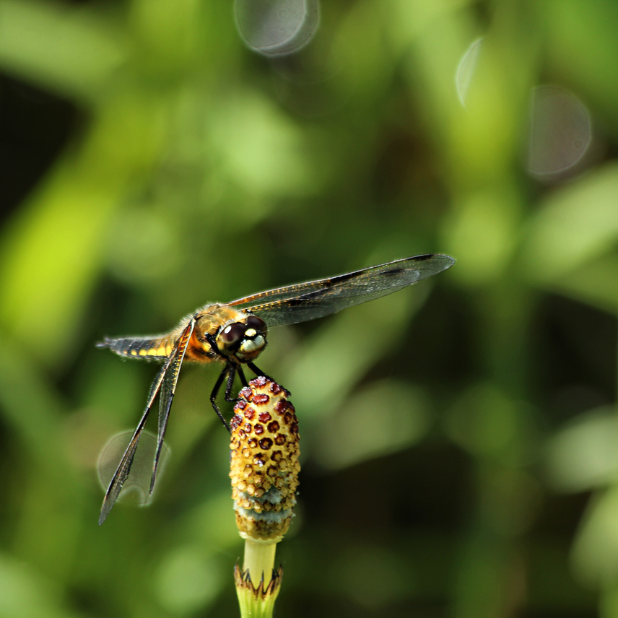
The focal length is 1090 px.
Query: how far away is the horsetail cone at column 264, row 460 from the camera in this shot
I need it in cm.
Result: Around 13.7 cm.
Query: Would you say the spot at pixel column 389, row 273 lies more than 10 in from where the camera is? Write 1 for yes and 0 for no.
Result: 0
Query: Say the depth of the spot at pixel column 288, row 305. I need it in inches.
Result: Somewhere near 7.6 in.
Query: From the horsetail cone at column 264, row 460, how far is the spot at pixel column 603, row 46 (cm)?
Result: approx 10.4 cm
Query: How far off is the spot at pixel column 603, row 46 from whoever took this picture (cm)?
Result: Depth: 19.3 cm.
